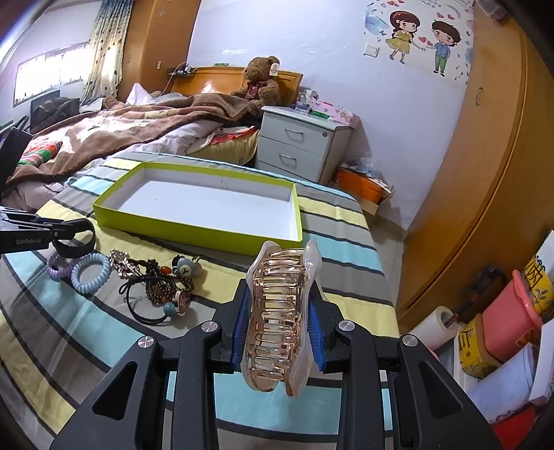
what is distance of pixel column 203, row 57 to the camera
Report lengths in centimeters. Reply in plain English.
The depth of pixel column 203, row 57 is 147.6 cm.
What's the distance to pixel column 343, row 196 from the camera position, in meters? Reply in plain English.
Seen from the camera, pixel column 343, row 196 lies at a depth of 0.432 m.
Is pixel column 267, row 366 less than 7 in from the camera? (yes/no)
Yes.
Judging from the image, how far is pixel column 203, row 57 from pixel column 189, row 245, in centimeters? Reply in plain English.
The vector from pixel column 203, row 57 to pixel column 189, row 245 has a length of 221.3 cm.
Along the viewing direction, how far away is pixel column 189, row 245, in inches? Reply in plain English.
Pixel column 189, row 245 sits 9.3 in from the camera.
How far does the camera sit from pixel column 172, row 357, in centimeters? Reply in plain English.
In camera coordinates, pixel column 172, row 357 has a depth of 6.1 cm.
